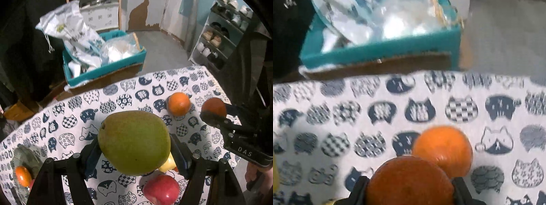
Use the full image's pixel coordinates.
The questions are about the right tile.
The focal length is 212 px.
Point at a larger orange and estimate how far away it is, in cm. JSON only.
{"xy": [444, 148], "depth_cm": 20.0}
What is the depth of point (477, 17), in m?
1.029
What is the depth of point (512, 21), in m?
0.996
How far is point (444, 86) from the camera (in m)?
0.271
